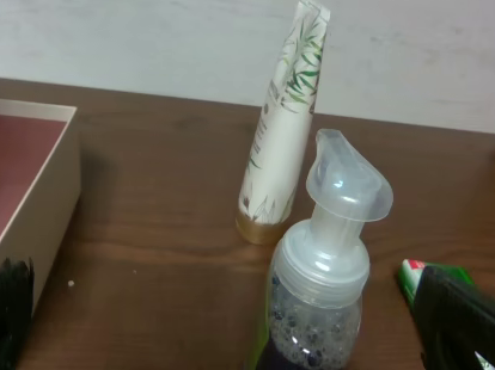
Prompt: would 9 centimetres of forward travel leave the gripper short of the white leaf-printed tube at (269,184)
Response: yes

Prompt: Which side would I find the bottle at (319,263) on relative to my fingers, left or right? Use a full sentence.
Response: The side of the gripper that the bottle at (319,263) is on is the right.

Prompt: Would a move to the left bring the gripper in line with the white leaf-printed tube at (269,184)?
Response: no

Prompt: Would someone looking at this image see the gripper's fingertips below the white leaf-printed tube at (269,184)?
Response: Yes.

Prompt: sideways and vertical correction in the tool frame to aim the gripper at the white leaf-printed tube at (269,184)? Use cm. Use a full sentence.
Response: The gripper should go 3.8 centimetres to the right and 8.5 centimetres down.

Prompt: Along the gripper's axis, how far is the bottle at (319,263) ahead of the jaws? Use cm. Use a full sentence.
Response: Moving straight along its axis, the tool tip reaches the level of the bottle at (319,263) after 6.0 centimetres.

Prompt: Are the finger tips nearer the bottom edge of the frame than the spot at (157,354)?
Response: No.

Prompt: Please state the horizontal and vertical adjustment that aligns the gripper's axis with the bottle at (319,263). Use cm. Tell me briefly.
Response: Go 4.1 centimetres to the right and 4.1 centimetres down.

